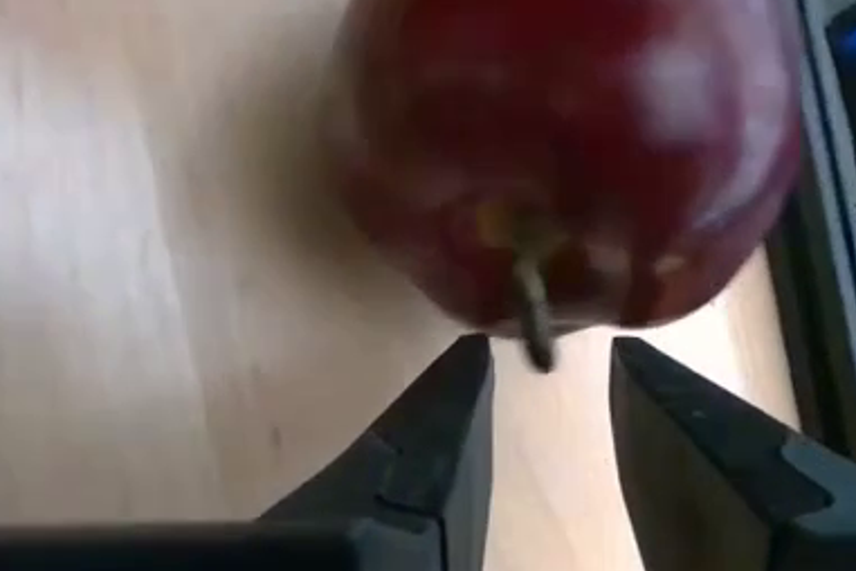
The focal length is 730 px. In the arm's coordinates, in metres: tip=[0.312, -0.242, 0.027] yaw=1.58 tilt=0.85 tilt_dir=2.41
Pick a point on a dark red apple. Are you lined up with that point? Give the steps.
Dark red apple: at (562, 140)
Going straight down, the gripper lands at: (555, 365)
Error right in the image: about -0.017 m
Error up in the image: about 0.026 m
Image right, in the arm's axes = (cos(yaw), sin(yaw)) = (cos(1.58), sin(1.58)) = (-0.009, 1.000)
Image up, in the arm's axes = (-sin(yaw), cos(yaw)) = (-1.000, -0.009)
Move = error right * image right + error up * image up = -0.017 * (-0.009, 1.000) + 0.026 * (-1.000, -0.009) = (-0.026, -0.017) m
Target = tip + move = (0.312, -0.242) + (-0.026, -0.017) = (0.286, -0.259) m
Length of the move = sqrt((-0.026)^2 + (-0.017)^2) = 0.031 m
Lined up (within 0.02 m)? 0.031 >= 0.02, so no
